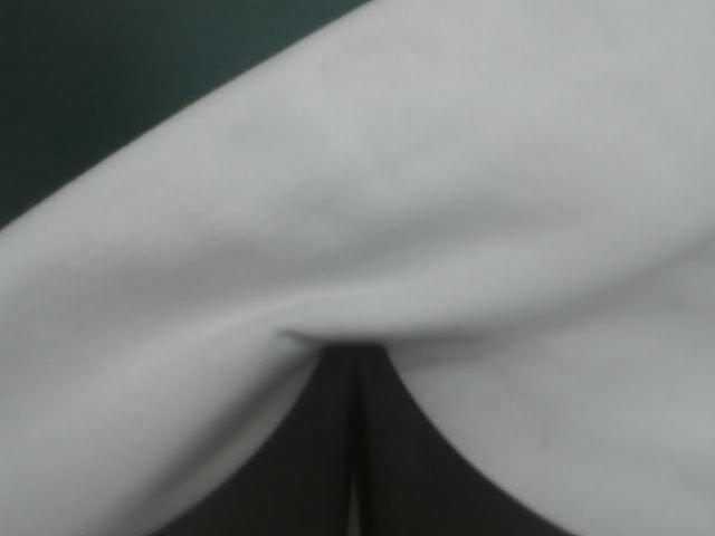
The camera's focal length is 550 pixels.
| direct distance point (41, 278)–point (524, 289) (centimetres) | 10.4 |
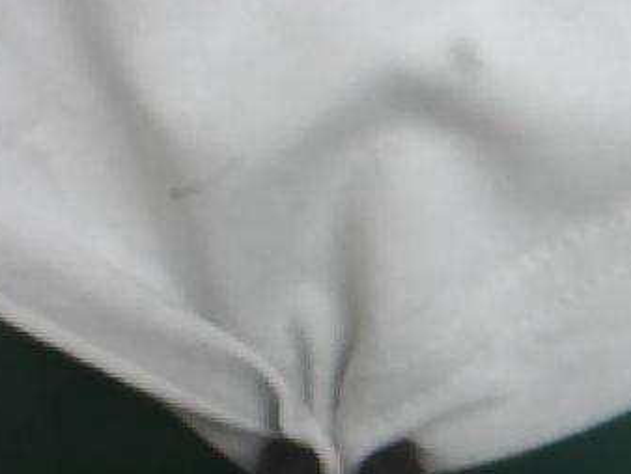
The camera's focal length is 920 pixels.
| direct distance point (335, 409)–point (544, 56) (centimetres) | 4.8 |
